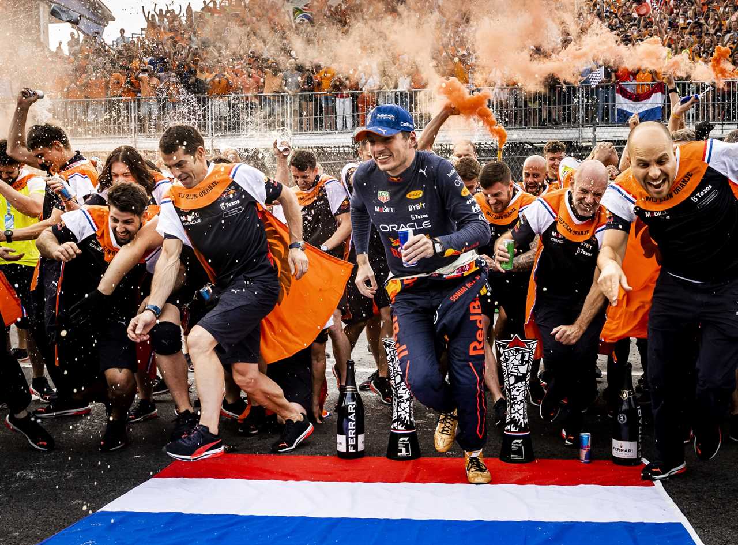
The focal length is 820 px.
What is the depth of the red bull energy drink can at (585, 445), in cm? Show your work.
Opposite edges: (585, 432), (585, 463)
Real span: about 18.5 cm
Span in pixels = 463 - 432 = 31 px
Distance = focal length * real span / span in pixels = 820 * 18.5 / 31 = 489.4 cm
